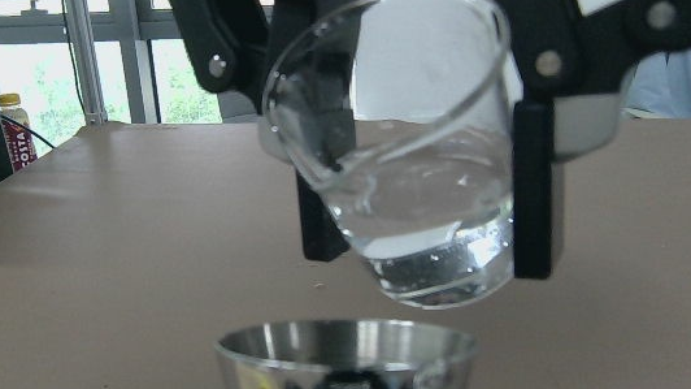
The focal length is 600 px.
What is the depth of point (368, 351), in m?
0.213
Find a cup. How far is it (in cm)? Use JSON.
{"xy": [386, 103], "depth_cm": 13.3}
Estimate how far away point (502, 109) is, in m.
0.121
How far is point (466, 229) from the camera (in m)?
0.126
